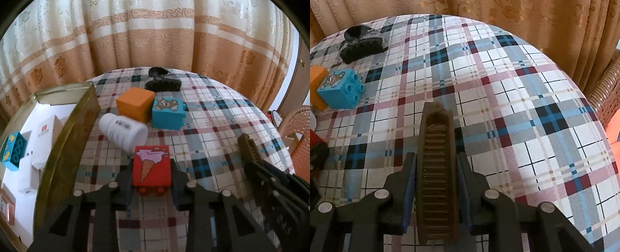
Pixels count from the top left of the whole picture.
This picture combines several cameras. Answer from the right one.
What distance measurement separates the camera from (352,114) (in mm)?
168

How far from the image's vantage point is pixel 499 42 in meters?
0.20

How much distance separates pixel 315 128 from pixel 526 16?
52.2 cm

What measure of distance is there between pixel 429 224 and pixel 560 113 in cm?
12.2

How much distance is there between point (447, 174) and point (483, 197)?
0.115 ft

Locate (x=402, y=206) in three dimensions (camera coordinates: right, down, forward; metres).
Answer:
(-0.026, 0.036, 0.073)

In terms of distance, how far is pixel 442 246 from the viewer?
0.10 meters

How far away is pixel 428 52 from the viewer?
20.5 centimetres

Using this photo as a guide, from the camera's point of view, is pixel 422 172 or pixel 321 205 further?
pixel 422 172

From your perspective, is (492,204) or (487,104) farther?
(487,104)

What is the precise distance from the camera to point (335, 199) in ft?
0.39

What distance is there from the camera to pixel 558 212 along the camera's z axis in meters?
0.07

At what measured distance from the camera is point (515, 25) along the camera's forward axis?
1.467 ft

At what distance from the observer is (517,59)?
17.7cm

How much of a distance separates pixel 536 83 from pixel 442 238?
14.0 centimetres

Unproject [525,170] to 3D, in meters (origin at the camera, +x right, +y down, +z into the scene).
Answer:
(0.041, 0.030, 0.118)

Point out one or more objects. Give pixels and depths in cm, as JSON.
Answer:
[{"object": "brown comb", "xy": [437, 168], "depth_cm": 11.1}, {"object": "round table", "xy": [524, 113], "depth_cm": 14.3}]

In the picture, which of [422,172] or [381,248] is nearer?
[381,248]
